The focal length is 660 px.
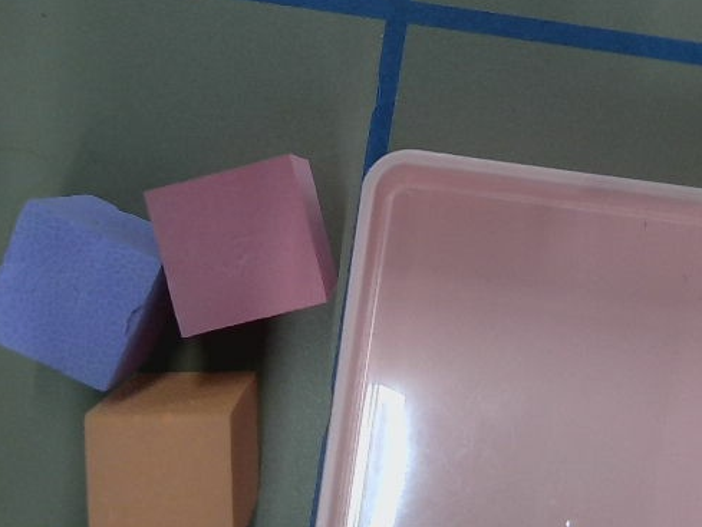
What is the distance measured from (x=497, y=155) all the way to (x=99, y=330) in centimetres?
19.0

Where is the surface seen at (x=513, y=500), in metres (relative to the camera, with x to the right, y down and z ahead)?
(0.079, 0.116, 0.327)

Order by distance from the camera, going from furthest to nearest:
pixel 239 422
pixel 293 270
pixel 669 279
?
pixel 669 279, pixel 239 422, pixel 293 270

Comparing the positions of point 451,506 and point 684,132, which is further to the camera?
point 451,506

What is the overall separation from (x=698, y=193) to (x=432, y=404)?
162 millimetres

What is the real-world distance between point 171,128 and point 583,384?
23.1 cm

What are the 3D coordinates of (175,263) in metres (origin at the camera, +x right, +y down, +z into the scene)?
(-0.069, 0.000, 0.263)

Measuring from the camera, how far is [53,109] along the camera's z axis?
0.314 metres

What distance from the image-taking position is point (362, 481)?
0.330 metres

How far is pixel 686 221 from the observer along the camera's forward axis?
30.5 cm

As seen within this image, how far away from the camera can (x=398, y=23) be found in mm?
301

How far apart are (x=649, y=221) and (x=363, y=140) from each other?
13.9cm

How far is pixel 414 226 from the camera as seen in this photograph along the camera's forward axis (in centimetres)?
31.2

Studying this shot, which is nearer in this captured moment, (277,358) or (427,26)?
(427,26)

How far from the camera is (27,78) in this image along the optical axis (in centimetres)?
31.2

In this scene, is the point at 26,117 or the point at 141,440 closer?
the point at 141,440

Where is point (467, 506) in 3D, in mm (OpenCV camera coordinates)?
(57, 119, 328)

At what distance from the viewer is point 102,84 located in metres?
0.311

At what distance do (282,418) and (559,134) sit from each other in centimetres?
19.0

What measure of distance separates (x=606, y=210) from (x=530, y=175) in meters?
0.112

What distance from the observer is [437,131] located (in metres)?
0.307

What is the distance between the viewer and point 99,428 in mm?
273

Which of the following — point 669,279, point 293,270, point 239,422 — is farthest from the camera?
point 669,279
